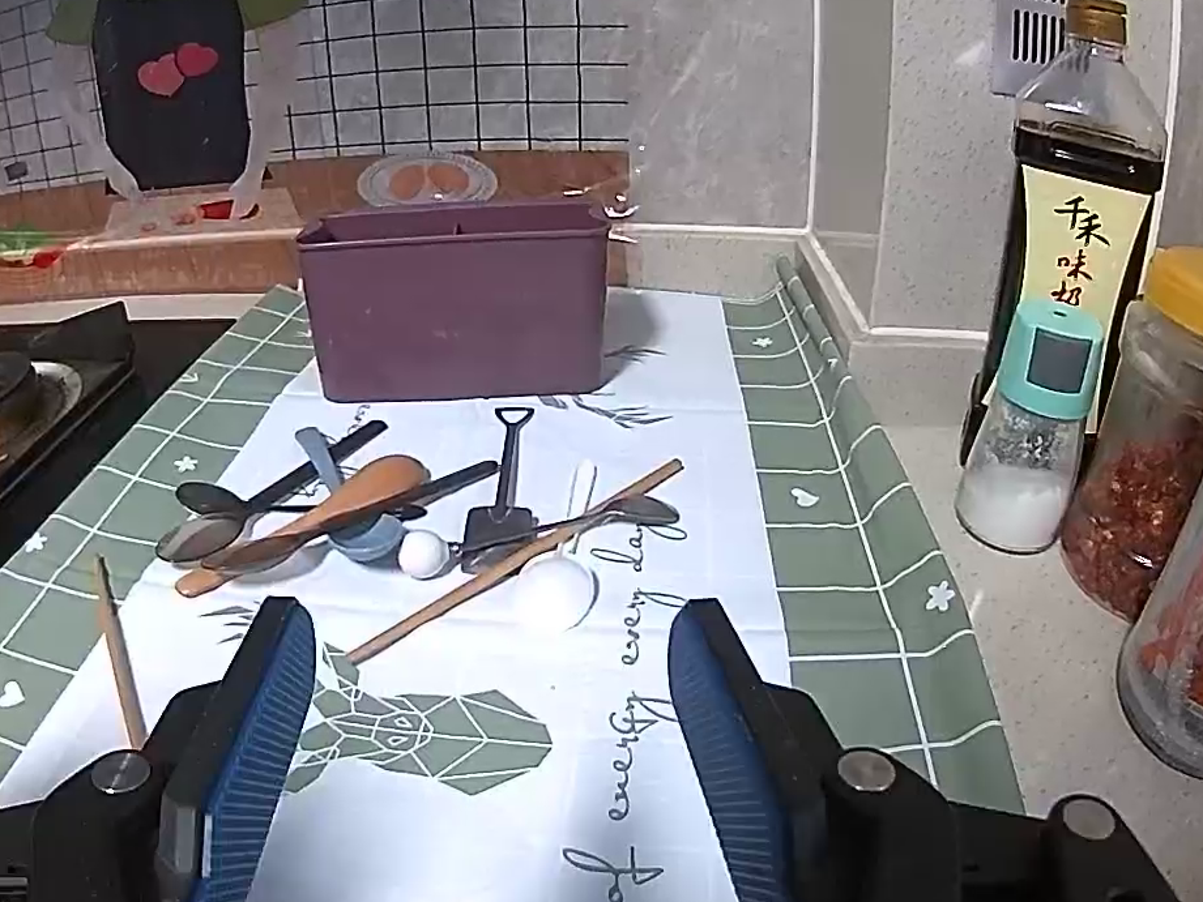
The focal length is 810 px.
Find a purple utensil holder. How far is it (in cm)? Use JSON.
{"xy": [425, 302], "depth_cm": 47.6}
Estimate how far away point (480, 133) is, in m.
0.62
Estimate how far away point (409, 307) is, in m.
0.48
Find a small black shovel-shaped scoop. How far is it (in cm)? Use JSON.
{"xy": [497, 525], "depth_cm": 38.8}
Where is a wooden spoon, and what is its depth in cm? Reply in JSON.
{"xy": [396, 471], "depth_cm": 42.7}
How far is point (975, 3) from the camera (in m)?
0.34
